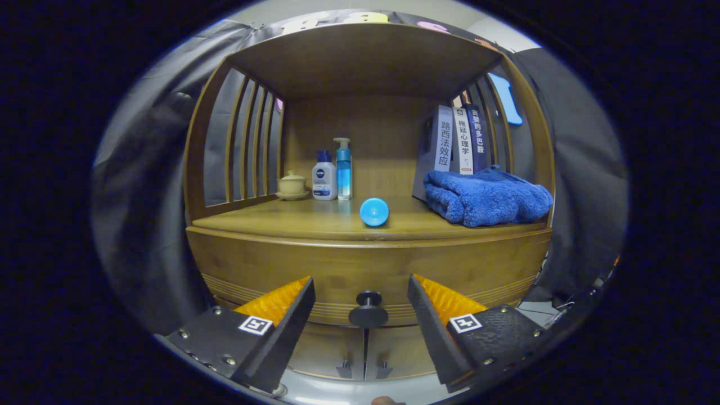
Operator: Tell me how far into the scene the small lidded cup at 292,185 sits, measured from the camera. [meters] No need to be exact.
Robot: Approximately 0.43 metres.
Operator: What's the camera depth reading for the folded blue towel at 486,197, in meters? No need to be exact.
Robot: Around 0.17 metres.
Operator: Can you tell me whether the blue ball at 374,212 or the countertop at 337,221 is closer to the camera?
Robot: The closer one is the blue ball.
